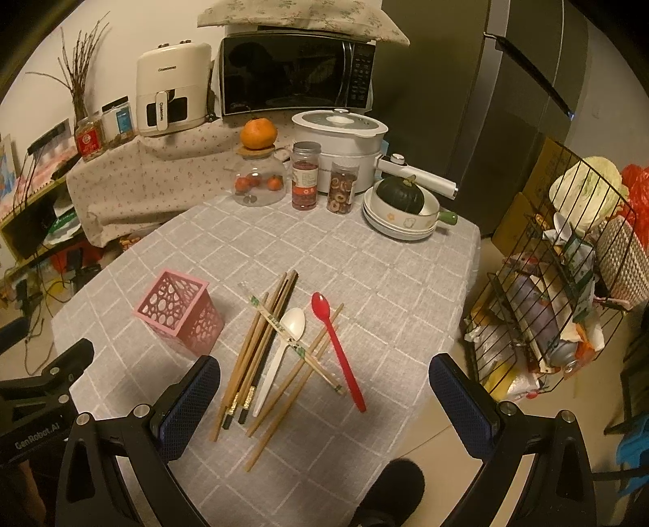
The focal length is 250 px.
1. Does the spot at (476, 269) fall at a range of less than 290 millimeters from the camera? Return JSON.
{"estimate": false}
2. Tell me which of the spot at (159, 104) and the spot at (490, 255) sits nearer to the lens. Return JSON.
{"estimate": "spot at (159, 104)"}
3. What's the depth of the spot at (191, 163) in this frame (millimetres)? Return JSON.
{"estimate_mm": 628}
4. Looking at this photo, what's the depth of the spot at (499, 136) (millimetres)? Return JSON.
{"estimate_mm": 535}
